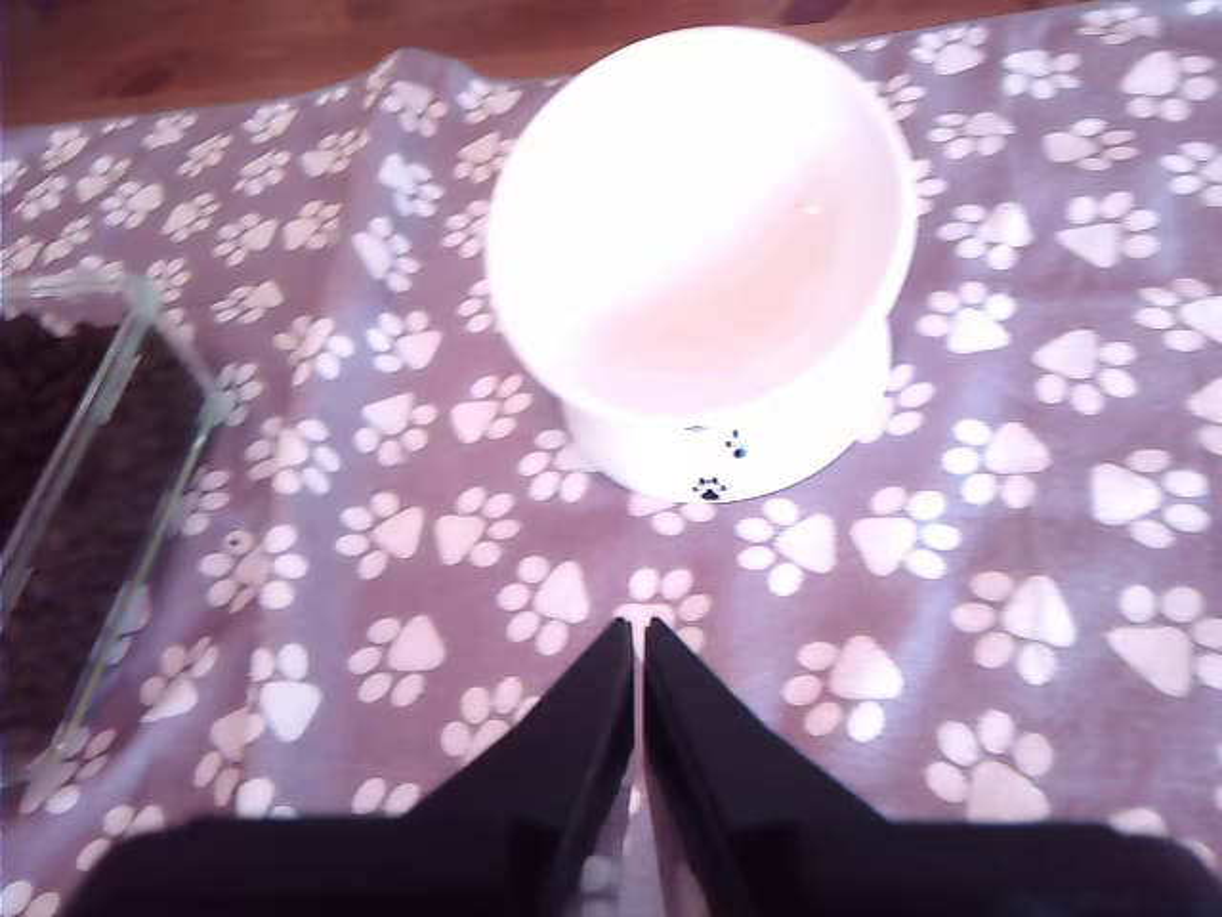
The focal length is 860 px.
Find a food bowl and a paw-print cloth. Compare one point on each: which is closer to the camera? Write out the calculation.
Food bowl: at (701, 220), depth ≈ 29.8 cm
Paw-print cloth: at (974, 616), depth ≈ 25.2 cm
Comparison: 25.2 < 29.8
Closer: paw-print cloth
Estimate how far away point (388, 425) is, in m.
0.34
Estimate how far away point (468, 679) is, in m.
0.28
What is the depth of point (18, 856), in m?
0.28
